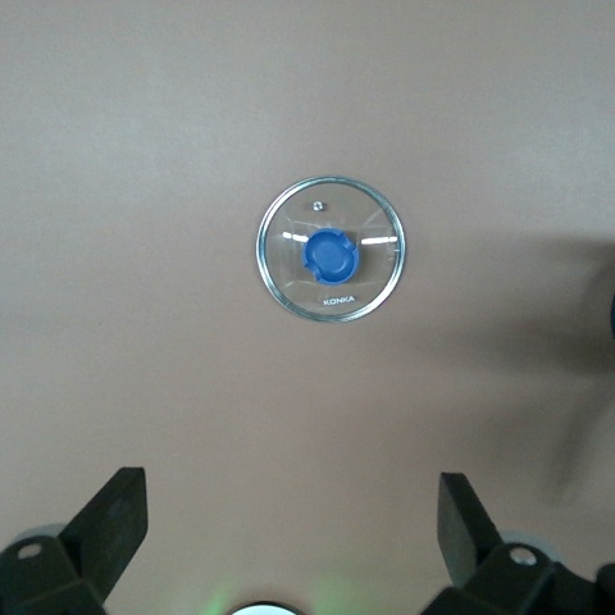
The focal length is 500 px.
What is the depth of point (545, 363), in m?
0.616
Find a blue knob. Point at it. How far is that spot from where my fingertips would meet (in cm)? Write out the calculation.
Where the fingertips would meet: pixel (293, 500), depth ≈ 16.4 cm
Blue knob: pixel (329, 255), depth ≈ 52.9 cm
Forward = object depth − fingertip depth = 52.9 − 16.4 = 36.5 cm
Right of the fingertips ≈ 1.6 cm
Down from the fingertips ≈ -12.3 cm
Total distance = √(forward² + right² + down²) = √(36.5² + 1.6² + (-12.3)²) = 38.5 cm
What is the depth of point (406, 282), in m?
0.597
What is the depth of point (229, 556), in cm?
68.4
